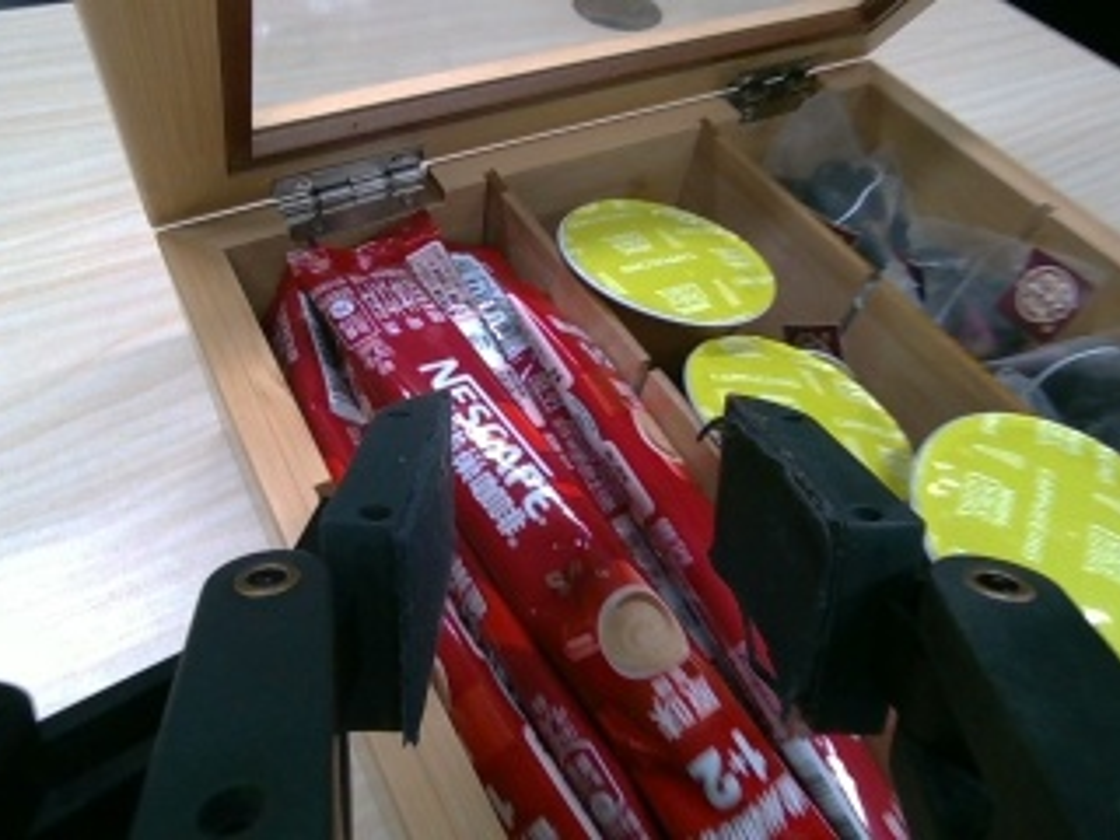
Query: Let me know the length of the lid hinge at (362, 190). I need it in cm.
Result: About 3.5 cm.
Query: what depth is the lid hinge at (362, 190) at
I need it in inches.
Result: Somewhere near 7.0 in.
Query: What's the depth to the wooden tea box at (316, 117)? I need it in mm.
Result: 158 mm from the camera.
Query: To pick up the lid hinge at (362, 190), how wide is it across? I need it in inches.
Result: Maybe 0.5 in.
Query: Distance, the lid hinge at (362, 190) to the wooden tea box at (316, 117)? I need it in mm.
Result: That's roughly 23 mm.
